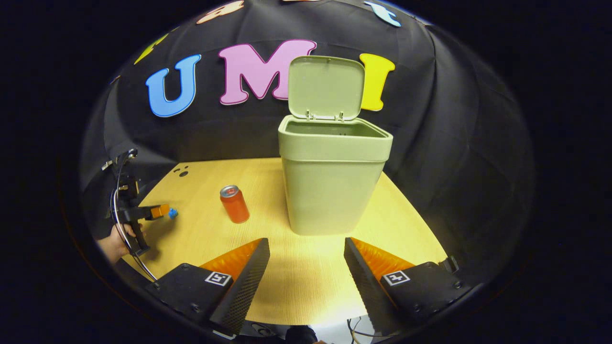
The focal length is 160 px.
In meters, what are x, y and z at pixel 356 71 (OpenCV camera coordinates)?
(0.127, -0.295, 0.282)

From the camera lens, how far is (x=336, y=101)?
341mm

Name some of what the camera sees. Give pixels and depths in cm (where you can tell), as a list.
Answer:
- paper (172,213)
- bin (333,184): 26.5 cm
- can (234,204): 35.6 cm

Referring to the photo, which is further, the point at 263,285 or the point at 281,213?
the point at 281,213

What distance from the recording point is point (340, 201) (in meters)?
0.293

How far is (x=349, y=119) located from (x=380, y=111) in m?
0.315

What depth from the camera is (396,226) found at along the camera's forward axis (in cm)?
36.4

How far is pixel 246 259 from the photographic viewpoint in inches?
3.89

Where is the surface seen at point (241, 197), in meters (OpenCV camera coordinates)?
(-0.168, 0.063, 0.375)

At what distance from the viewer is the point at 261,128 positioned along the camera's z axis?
588mm

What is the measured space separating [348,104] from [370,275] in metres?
0.398

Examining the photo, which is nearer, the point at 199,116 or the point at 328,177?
the point at 328,177

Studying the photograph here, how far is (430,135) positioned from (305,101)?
2.105ft

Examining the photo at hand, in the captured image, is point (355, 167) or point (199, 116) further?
point (199, 116)

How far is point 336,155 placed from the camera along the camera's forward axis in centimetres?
23.0

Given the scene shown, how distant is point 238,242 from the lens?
13.29 inches

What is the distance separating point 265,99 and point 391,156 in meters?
0.689

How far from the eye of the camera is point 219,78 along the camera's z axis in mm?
377
